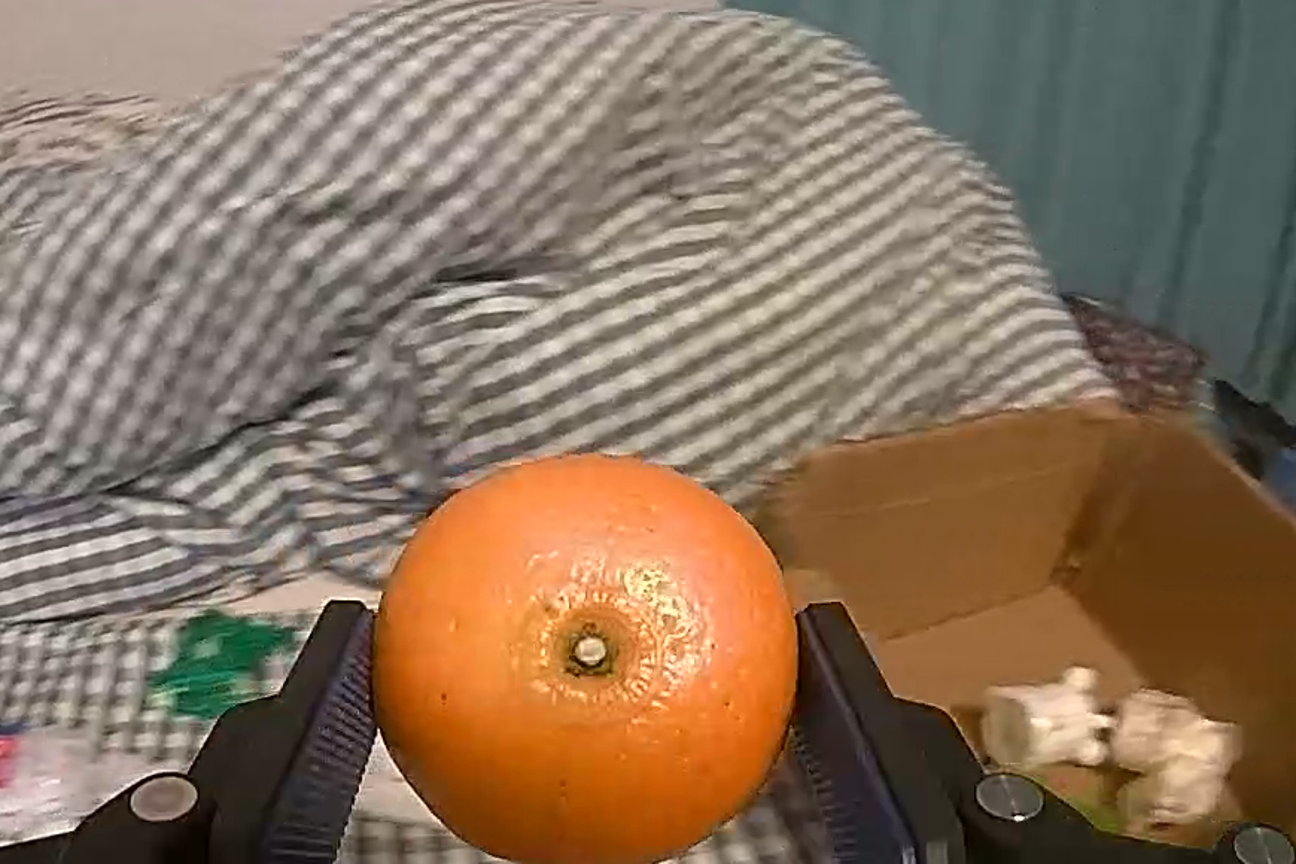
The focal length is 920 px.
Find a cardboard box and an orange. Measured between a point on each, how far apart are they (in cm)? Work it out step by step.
Cardboard box: at (1009, 548), depth ~ 50.4 cm
Orange: at (587, 642), depth ~ 9.6 cm
Gap across the image ~ 26.5 cm
Depth gap = 50.4 - 9.6 = 40.8 cm
Total distance = sqrt(gap across the image**2 + depth gap**2) = sqrt(26.5**2 + 40.8**2) = 48.7 cm
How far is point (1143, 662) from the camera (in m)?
0.461
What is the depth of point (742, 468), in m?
0.540
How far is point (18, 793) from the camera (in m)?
0.347
